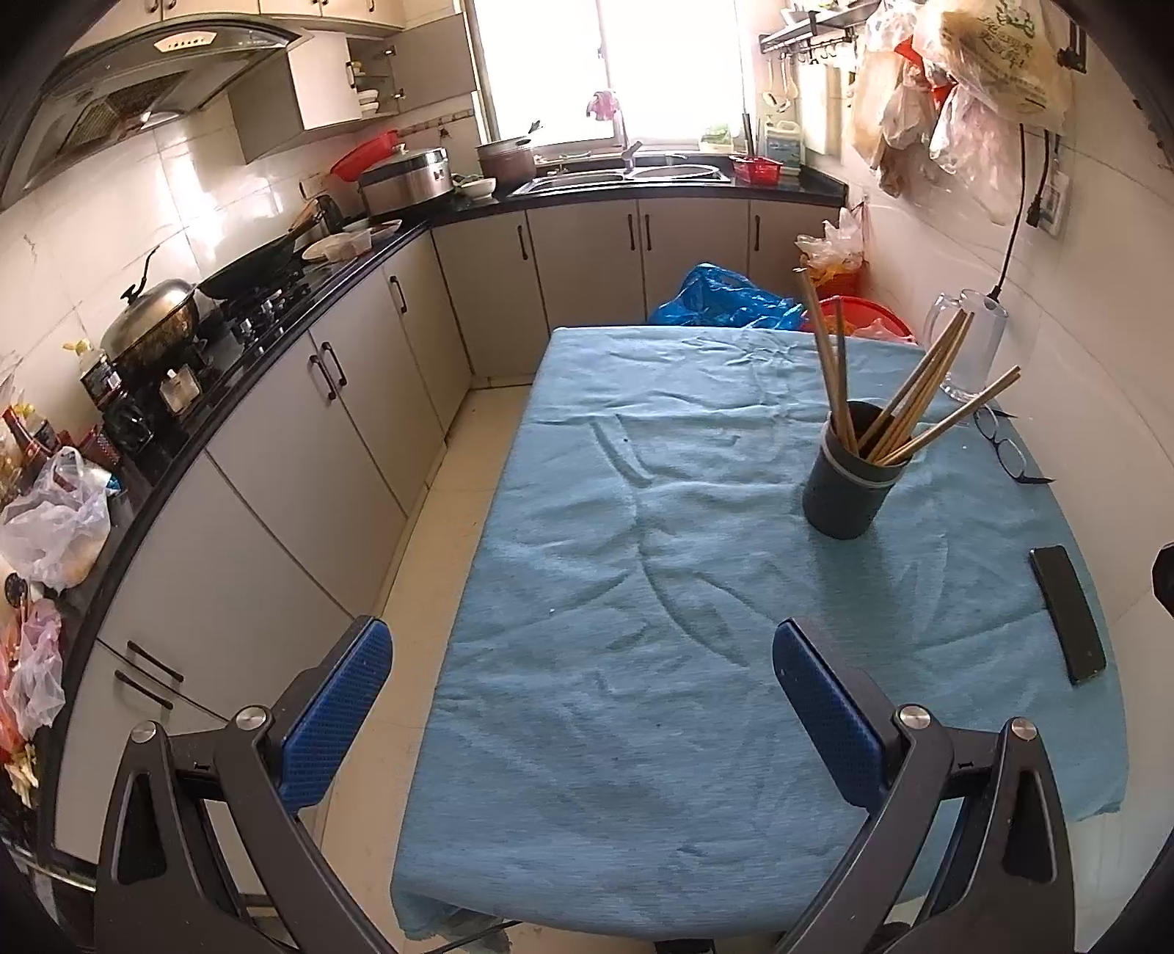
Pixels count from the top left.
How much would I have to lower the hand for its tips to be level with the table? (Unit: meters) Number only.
0.20
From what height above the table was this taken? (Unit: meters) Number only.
0.32
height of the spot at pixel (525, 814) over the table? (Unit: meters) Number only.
0.00
